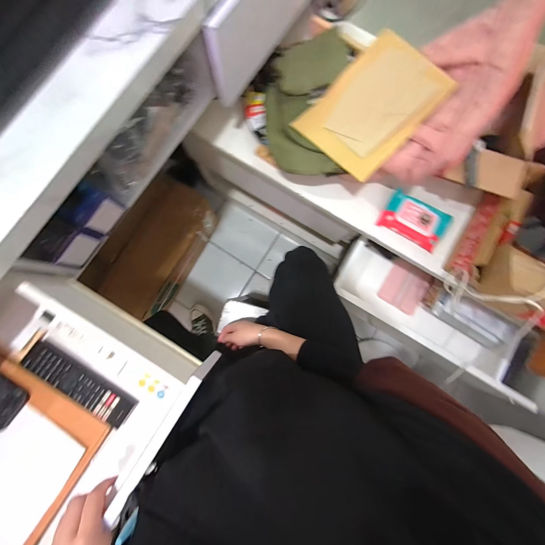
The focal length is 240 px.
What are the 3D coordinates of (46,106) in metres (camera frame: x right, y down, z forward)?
(-0.283, -0.209, 0.302)

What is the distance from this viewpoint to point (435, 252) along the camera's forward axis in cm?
59.0

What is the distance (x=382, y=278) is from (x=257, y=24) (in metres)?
0.668

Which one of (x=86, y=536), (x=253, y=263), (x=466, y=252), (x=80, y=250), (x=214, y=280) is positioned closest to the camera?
(x=86, y=536)

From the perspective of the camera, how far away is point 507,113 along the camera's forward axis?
55.6 centimetres

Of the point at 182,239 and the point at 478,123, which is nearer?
the point at 478,123

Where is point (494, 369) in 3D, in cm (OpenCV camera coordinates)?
(62.3, 27.3, 67.4)

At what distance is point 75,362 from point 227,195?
795mm

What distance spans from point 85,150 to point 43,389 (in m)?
0.382

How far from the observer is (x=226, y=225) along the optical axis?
1.152 metres

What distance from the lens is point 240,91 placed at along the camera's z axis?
1.662 ft

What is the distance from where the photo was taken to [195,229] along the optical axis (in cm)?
88.8

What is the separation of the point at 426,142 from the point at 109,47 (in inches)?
21.02

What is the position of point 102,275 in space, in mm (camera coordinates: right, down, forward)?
(-540, 10, 765)

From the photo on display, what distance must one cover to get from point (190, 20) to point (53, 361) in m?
0.560

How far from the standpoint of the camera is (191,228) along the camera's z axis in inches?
34.25

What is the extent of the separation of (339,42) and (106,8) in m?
0.457

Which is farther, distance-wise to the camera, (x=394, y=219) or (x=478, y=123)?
(x=394, y=219)

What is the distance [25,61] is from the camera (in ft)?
0.922

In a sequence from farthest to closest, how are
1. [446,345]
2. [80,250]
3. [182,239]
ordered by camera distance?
1. [182,239]
2. [446,345]
3. [80,250]

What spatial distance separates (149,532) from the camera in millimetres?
206

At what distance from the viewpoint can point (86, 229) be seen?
40.2cm
